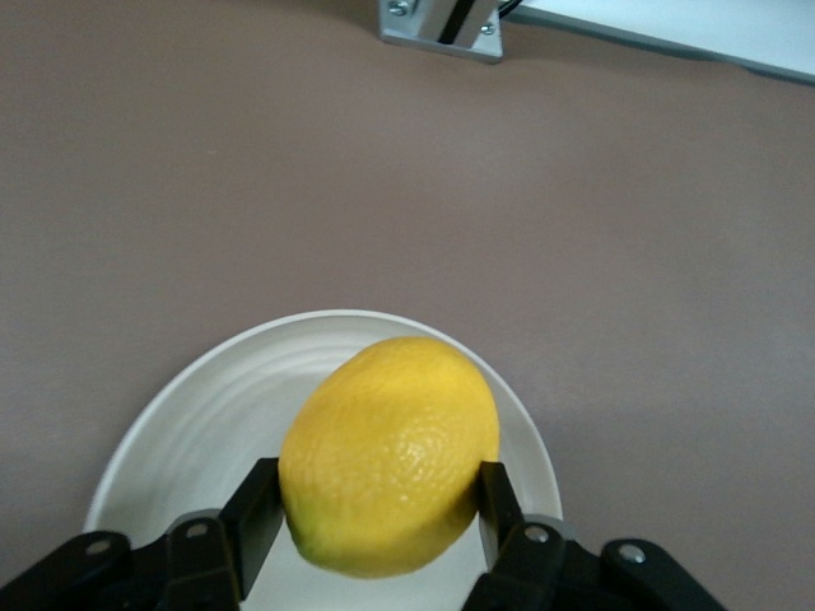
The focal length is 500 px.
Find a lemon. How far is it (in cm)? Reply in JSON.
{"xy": [383, 451], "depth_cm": 13.5}
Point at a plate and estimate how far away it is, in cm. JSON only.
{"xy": [222, 416], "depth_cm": 21.0}
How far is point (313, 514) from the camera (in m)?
0.13
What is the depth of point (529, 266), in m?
0.29
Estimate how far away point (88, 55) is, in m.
0.24
